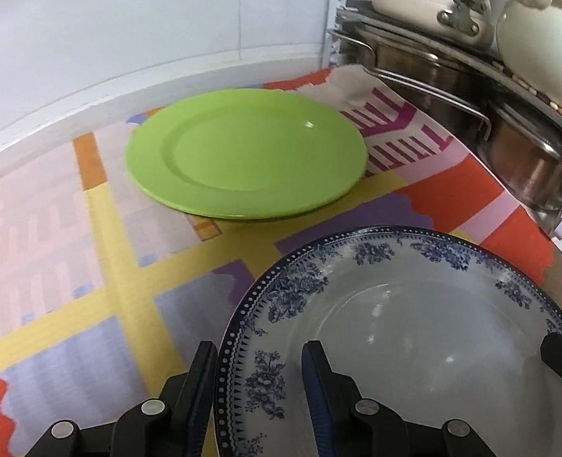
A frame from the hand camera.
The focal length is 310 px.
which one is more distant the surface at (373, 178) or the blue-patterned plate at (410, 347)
The surface at (373, 178).
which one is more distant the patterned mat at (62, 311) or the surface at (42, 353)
The patterned mat at (62, 311).
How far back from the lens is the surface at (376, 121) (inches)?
Estimated at 14.1 in.
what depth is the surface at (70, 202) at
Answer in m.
0.225 m from the camera.
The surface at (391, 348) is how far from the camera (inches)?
Looks like 5.5 in.
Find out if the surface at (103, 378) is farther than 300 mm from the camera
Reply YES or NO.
NO
